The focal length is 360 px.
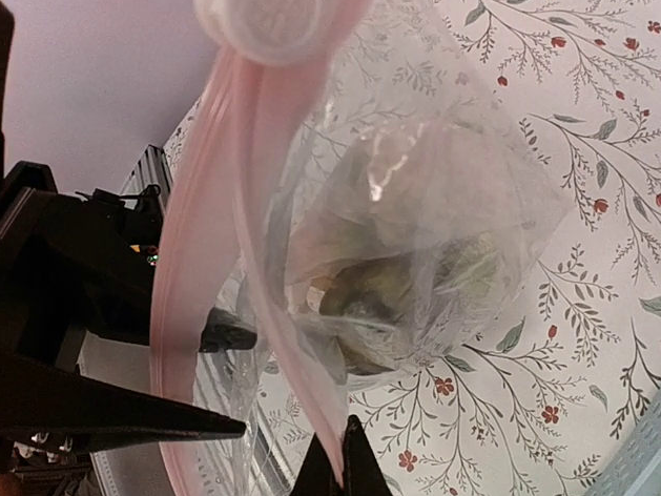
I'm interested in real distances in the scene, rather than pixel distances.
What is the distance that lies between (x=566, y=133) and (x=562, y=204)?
0.062 m

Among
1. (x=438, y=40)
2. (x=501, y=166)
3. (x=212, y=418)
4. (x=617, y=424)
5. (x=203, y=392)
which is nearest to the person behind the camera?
(x=212, y=418)

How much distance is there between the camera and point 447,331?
0.833 feet

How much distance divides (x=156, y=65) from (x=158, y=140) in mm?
168

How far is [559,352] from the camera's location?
0.216 meters

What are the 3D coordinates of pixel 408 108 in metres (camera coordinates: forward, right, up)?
(0.316, 0.073, 0.131)

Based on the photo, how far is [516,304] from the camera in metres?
0.243

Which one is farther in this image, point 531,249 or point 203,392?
point 203,392

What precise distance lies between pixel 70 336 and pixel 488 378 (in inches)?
10.41

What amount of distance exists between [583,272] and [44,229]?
0.303 metres

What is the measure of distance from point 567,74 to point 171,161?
1.952 feet

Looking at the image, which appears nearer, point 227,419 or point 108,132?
point 227,419

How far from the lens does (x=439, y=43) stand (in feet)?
1.056

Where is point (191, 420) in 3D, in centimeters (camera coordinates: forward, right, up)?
(8.7, -3.9, -4.8)

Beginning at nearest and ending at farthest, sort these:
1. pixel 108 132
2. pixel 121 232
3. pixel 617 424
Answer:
pixel 617 424, pixel 121 232, pixel 108 132

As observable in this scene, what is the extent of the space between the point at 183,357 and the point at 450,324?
20.2cm

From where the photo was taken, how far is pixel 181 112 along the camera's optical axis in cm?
64.4

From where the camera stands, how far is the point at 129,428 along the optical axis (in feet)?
0.248

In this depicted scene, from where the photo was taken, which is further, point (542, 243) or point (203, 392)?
point (203, 392)

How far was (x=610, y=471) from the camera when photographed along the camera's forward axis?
16.9cm

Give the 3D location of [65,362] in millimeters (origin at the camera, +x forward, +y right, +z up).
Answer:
(108, -103, -44)

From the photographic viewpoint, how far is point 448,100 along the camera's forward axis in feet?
0.994

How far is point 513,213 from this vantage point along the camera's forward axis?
9.99 inches
